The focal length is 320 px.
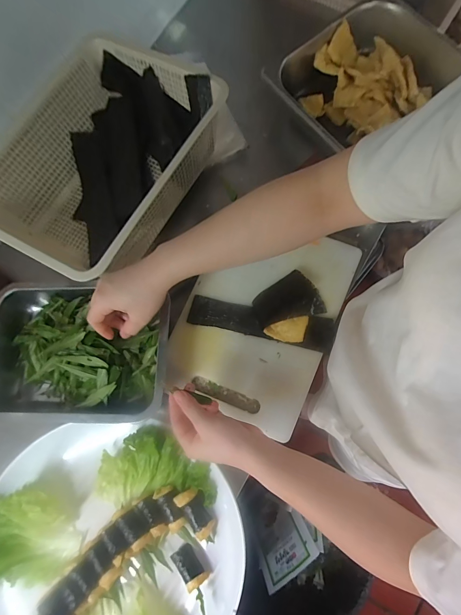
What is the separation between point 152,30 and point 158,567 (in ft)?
3.590

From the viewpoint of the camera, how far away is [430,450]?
189 millimetres

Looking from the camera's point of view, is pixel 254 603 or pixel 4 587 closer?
pixel 4 587

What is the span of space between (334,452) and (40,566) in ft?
1.671

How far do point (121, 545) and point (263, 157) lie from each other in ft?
2.052

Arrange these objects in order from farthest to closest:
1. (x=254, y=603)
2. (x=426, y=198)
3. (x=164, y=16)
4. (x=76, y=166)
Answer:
(x=164, y=16) → (x=254, y=603) → (x=76, y=166) → (x=426, y=198)

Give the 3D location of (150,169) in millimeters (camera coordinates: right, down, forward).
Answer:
(-117, -206, 580)

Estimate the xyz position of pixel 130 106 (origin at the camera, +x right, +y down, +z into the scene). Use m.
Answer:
(-0.150, -0.309, 0.610)

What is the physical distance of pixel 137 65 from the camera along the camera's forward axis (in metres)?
0.566

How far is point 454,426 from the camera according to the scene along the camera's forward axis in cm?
18.3

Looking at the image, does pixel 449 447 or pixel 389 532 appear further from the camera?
pixel 389 532

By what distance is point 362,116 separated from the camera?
1.836ft

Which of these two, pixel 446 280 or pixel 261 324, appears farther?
pixel 261 324

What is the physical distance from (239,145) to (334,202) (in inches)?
12.61

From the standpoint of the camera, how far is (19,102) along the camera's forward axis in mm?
980

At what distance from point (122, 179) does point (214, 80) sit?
0.645ft

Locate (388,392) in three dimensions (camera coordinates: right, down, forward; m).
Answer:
(0.148, 0.081, 0.270)

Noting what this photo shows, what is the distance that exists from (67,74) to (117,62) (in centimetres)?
7.3

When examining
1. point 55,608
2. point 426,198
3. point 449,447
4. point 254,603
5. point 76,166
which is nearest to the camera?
point 449,447

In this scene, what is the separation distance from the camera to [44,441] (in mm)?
443

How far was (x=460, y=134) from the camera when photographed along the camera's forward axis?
0.670ft

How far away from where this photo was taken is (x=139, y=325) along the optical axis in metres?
0.410

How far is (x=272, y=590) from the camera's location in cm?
70.5
